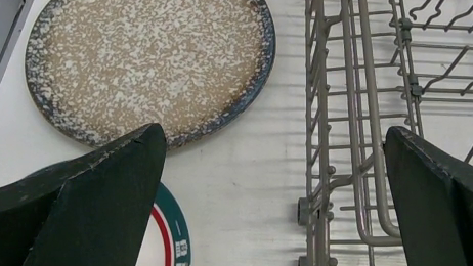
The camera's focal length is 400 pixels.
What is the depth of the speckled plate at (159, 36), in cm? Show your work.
True span: about 27.2 cm
Edges: (28, 45), (275, 52)
Span in pixels = sqrt((275 - 28)^2 + (52 - 45)^2) = 247 px
Depth = focal length * true span / span in pixels = 400 * 27.2 / 247 = 44.0 cm
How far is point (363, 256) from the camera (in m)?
0.370
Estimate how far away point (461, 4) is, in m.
0.523
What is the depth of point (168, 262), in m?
0.350
